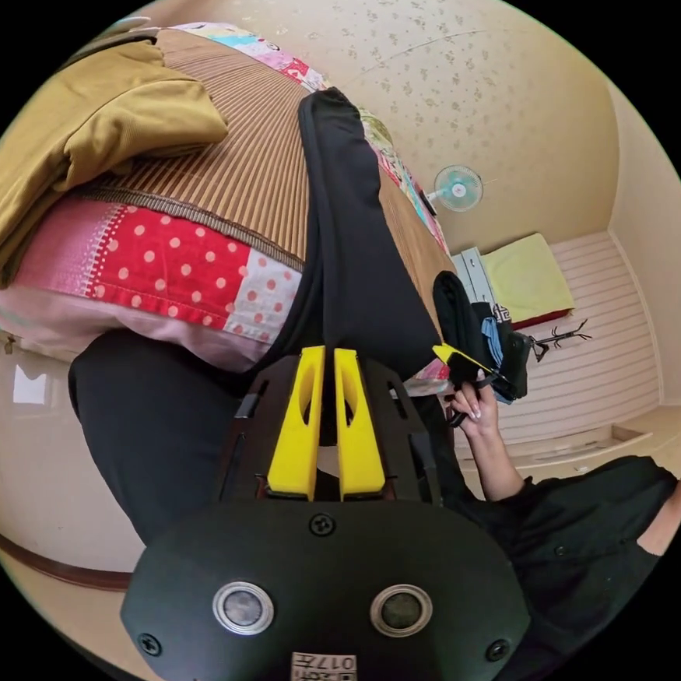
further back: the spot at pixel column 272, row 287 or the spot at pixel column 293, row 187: The spot at pixel column 293, row 187
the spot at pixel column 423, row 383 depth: 0.58m
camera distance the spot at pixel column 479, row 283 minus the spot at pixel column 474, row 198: 0.81m
